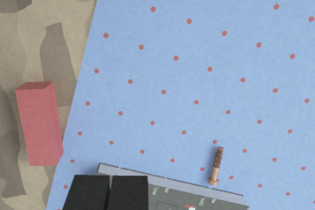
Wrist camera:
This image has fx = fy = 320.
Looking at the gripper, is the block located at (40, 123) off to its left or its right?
I'd say left.
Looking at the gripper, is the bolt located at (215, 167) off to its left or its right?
I'd say right.
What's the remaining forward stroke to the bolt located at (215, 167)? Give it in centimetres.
About 23.5 centimetres along the axis.
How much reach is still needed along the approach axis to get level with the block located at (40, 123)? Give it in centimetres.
About 21.2 centimetres along the axis.
